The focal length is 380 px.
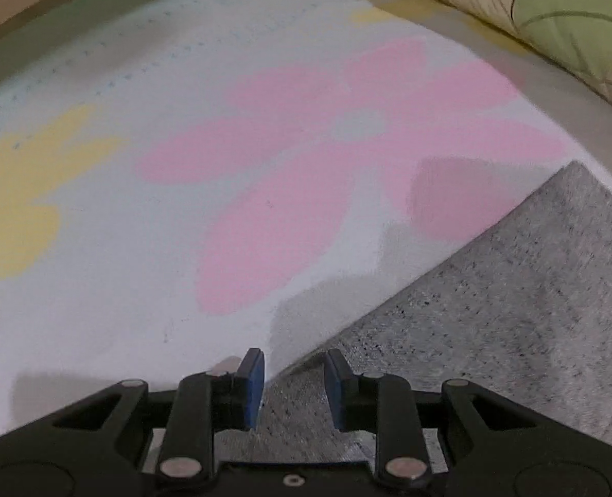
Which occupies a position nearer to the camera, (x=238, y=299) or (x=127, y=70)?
(x=238, y=299)

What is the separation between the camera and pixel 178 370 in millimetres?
181

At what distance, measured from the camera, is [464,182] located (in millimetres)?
227

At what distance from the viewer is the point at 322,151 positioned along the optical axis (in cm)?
25.1

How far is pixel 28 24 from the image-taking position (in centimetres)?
48.5

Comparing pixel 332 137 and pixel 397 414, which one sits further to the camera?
pixel 332 137

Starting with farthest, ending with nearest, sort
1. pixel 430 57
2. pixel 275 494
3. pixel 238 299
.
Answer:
pixel 430 57 > pixel 238 299 > pixel 275 494

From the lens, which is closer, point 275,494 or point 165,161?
point 275,494

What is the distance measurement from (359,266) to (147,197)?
152 mm

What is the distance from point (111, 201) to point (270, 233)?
127 mm

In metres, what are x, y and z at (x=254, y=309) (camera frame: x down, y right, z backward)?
(0.032, -0.027, -0.197)

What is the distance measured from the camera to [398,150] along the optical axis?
245mm

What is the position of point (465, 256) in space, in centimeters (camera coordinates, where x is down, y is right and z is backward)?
(0.4, 8.7, -19.6)

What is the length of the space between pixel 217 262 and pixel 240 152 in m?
0.087

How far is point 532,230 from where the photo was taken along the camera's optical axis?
200 millimetres

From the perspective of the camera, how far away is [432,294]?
0.187 m

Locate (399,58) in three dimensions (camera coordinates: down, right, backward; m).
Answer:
(-0.170, 0.083, -0.305)

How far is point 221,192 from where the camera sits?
0.793ft

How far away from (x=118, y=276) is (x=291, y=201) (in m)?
0.118

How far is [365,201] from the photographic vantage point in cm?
22.6

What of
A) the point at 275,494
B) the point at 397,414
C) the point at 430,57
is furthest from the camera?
the point at 430,57

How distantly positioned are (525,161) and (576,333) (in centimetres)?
12.7

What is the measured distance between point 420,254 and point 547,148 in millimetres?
147
